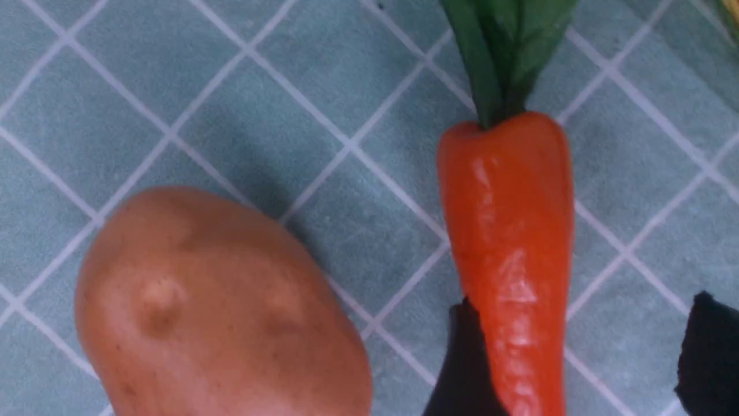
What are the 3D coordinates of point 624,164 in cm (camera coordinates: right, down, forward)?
(8.8, -1.9, 19.0)

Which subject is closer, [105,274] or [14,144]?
[105,274]

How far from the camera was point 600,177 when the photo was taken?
0.19 metres

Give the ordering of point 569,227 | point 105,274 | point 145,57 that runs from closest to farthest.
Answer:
point 105,274, point 569,227, point 145,57

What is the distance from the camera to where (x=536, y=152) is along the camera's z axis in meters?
0.15

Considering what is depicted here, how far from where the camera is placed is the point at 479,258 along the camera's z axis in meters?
0.15

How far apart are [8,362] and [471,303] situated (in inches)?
6.51

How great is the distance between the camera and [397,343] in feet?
0.62

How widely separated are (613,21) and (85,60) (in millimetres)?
189

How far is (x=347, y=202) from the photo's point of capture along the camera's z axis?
0.619ft

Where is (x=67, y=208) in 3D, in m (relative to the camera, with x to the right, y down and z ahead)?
(-0.111, -0.003, 0.188)

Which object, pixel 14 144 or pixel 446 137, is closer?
pixel 446 137

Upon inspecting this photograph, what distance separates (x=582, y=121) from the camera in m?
0.19

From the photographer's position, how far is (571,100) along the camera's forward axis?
18.9cm

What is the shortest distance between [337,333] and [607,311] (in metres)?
0.11

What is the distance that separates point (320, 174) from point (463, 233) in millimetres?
60

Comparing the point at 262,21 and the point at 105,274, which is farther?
the point at 262,21

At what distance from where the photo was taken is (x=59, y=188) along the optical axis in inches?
7.39

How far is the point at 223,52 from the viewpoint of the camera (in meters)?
0.19

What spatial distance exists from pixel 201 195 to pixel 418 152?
78 millimetres

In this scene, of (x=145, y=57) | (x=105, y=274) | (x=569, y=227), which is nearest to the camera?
(x=105, y=274)

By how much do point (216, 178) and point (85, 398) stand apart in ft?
0.30

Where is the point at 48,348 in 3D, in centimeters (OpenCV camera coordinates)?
(-11.9, 4.7, 18.8)
